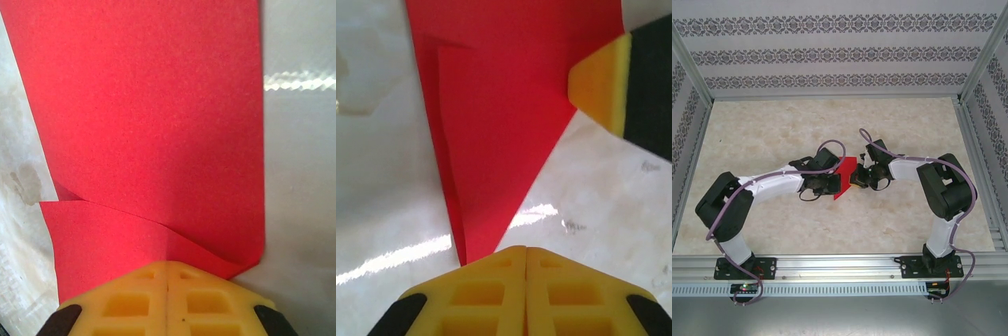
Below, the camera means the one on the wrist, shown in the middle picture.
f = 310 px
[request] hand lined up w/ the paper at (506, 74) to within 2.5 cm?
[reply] no
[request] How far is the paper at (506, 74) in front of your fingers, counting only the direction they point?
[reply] 0.058 m
